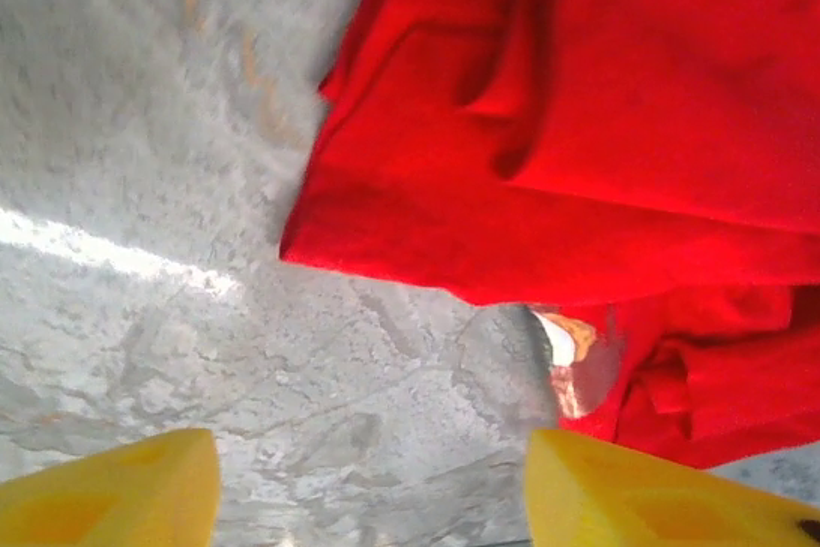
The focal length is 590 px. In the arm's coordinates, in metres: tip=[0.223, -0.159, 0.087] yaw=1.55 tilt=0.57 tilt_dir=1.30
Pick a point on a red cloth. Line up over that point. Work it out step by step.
Red cloth: at (583, 116)
Spot straight below the gripper: (209, 238)
Gap right in the image ~ 0.082 m
Gap up in the image ~ 0.028 m
Image right, in the arm's axes = (cos(yaw), sin(yaw)) = (cos(1.55), sin(1.55)) = (0.021, 1.000)
Image up, in the arm's axes = (-sin(yaw), cos(yaw)) = (-1.000, 0.021)
Move = gap right * image right + gap up * image up = 0.082 * (0.021, 1.000) + 0.028 * (-1.000, 0.021) = (-0.026, 0.083) m
Goal = tip + move = (0.223, -0.159) + (-0.026, 0.083) = (0.197, -0.076) m
Length of the move = sqrt((-0.026)**2 + 0.083**2) = 0.087 m
Lined up before moving (within 0.02 m)? 0.087 >= 0.02, so no
